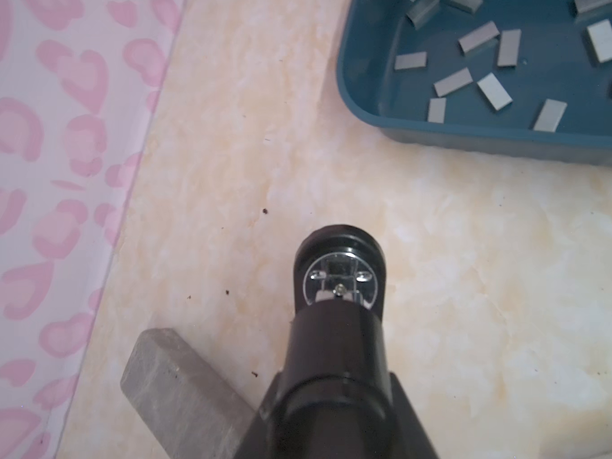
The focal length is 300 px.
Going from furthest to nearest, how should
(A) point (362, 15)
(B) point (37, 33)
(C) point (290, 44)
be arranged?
(B) point (37, 33)
(C) point (290, 44)
(A) point (362, 15)

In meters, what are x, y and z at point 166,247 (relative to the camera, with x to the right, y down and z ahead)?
(-0.170, 0.019, 0.393)

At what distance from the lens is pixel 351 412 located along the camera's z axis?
6.5cm

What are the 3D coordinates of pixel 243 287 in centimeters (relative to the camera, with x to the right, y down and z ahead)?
(-6.3, 5.5, 32.4)

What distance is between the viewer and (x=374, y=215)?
259mm

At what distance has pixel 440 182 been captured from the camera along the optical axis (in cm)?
23.4

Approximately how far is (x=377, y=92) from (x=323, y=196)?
0.326ft

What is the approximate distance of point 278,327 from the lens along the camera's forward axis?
296 millimetres

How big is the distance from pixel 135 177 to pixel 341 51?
356 mm

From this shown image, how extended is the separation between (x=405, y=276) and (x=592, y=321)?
0.392 feet

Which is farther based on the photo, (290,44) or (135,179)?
(135,179)

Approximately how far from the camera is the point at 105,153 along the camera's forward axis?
17.48 inches

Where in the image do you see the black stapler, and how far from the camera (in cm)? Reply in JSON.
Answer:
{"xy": [338, 321], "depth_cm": 7.8}

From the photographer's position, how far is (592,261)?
0.179 m

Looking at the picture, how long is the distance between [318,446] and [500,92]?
0.248 metres

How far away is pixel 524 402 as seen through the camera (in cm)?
19.1

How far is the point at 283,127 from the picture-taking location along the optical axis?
323 mm

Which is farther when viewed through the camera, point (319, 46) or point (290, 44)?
point (290, 44)
